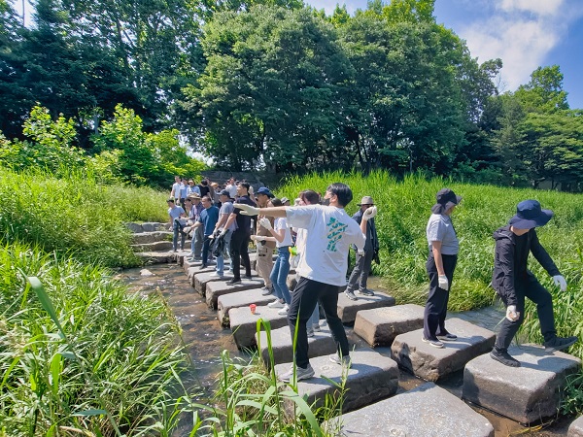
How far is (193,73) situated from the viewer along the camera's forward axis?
2348 centimetres

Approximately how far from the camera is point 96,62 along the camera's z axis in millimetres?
21609

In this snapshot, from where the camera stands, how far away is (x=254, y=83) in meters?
18.5

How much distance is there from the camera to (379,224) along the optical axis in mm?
8578

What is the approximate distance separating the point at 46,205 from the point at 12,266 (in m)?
3.58

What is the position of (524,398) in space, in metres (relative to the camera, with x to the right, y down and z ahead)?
(1.96, 1.52, 2.91)

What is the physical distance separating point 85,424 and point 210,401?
0.91 metres

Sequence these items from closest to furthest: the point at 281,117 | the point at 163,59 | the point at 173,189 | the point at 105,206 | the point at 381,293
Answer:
1. the point at 381,293
2. the point at 105,206
3. the point at 173,189
4. the point at 281,117
5. the point at 163,59

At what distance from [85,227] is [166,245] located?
2812mm

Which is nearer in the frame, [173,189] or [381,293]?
[381,293]

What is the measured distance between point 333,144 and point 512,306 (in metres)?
20.1

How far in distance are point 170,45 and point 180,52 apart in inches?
30.0

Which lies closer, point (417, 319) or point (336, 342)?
point (336, 342)

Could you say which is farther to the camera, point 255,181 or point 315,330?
point 255,181

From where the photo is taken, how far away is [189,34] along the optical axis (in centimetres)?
2470

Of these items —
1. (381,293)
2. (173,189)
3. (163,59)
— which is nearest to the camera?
(381,293)

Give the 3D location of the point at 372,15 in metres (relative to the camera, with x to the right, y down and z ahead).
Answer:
(5.87, -14.73, 24.97)

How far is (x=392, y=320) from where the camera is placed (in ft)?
15.0

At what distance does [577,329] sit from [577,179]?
3367 centimetres

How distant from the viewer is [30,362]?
2.33 metres

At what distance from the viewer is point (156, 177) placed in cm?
1605

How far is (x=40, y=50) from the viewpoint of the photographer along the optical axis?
20.0 m

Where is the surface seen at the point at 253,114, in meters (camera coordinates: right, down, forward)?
(-2.14, -5.82, 19.22)
